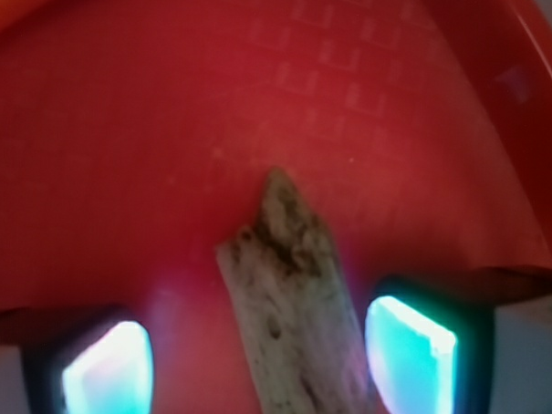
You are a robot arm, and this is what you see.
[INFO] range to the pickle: Pickle not visible
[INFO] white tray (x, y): No white tray in this image
[INFO] the red tray at x=165, y=129 camera depth: 9 cm
[INFO] wood chip position in the image: x=296, y=312
[INFO] the surface at x=199, y=371–the surface at x=427, y=249 distance: 8 cm
[INFO] depth reading for the surface at x=238, y=360: 8 cm
